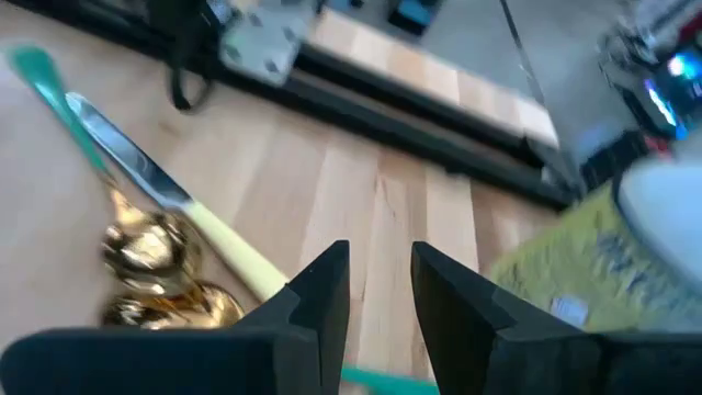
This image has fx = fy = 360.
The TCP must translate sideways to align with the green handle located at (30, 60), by nine inches left.
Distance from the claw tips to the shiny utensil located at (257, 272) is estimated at four inches.
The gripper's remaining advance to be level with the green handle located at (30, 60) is six inches.
